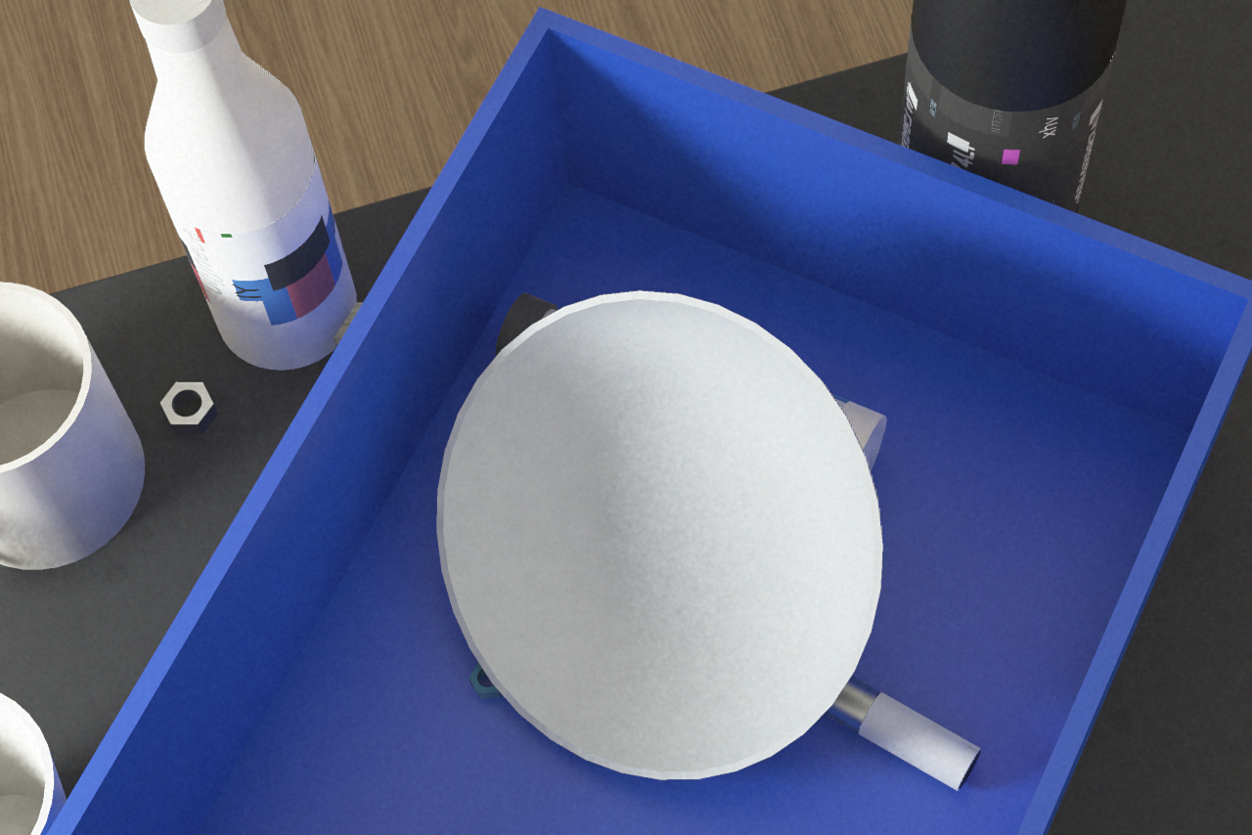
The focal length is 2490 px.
The point at <1142, 640> lies at roughly 97.4 cm from the camera.
The bottle at <243, 189> lies at roughly 91.5 cm from the camera.
The camera is separated from the battery at <905, 732> by 94.1 cm.
Relative to the camera, the nut at <183, 396> sits at a depth of 103.4 cm.
The picture puts the bowl at <659, 535> at a depth of 97.0 cm.
As the crow flies, the bowl at <659, 535> to the point at <992, 488> is 13.9 cm.
The picture puts the point at <927, 418> at a depth of 101.6 cm.
